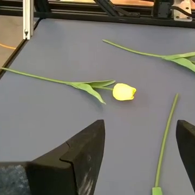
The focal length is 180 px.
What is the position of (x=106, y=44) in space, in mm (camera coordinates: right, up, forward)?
(25, 139, 463)

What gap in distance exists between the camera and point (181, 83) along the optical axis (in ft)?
1.170

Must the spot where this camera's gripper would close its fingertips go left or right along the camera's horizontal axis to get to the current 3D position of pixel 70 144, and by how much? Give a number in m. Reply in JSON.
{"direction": "left", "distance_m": 0.039}

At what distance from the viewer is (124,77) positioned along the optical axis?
38.8 cm

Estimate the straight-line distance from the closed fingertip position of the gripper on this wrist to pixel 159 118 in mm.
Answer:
230

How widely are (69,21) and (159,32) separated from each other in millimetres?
275

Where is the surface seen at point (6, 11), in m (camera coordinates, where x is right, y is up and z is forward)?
(-0.287, 0.276, 0.609)

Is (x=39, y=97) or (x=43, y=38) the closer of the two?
(x=39, y=97)

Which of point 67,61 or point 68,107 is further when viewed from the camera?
point 67,61

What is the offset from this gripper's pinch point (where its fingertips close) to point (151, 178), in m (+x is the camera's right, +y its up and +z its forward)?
(0.056, -0.107, 0.155)

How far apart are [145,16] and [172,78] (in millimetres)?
238

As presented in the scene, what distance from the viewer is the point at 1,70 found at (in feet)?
1.486

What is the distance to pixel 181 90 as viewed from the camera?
0.345 metres

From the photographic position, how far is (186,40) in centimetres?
43.5

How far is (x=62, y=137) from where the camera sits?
325mm

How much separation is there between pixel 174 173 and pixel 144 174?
0.047 m

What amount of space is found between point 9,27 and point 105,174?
7.518 feet

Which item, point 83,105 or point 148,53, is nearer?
point 83,105

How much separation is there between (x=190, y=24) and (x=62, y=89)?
39.1 cm

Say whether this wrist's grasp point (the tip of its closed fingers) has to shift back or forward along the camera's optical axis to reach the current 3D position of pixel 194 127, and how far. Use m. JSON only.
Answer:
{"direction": "back", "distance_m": 0.022}

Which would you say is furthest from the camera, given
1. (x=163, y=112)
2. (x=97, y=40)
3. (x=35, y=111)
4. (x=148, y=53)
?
(x=97, y=40)

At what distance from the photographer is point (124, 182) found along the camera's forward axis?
265 millimetres

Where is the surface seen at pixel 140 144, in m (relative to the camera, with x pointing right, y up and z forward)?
(0.074, -0.082, 0.294)

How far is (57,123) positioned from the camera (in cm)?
34.3

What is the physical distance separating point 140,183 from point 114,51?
0.309 metres

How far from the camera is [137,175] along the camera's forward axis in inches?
10.50

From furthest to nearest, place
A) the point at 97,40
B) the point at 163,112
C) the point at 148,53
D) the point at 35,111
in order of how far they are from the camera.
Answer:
the point at 97,40 > the point at 148,53 > the point at 35,111 > the point at 163,112
